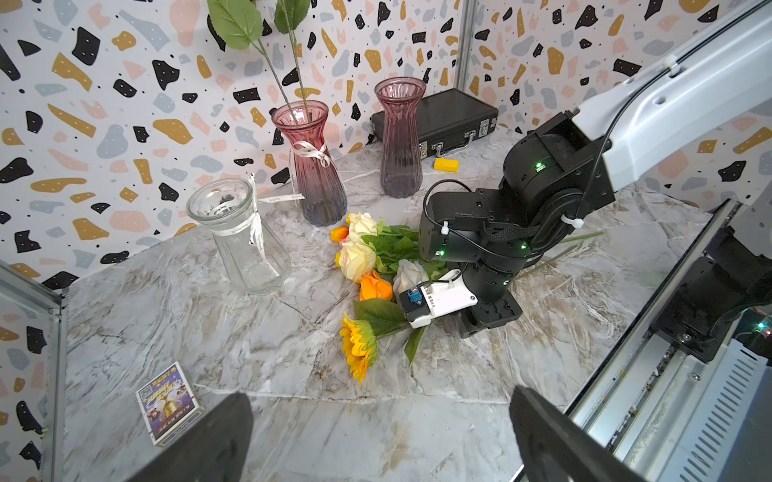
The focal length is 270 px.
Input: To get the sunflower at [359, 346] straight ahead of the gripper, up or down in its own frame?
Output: down
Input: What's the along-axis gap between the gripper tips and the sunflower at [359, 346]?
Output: about 201 mm
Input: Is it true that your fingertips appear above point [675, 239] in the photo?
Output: nope
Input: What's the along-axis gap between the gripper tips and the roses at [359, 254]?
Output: about 326 mm
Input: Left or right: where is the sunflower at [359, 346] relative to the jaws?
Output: left
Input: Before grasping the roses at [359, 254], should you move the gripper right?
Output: nope
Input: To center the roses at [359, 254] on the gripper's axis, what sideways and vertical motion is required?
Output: left 35 mm and down 115 mm
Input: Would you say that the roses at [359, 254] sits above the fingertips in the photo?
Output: yep
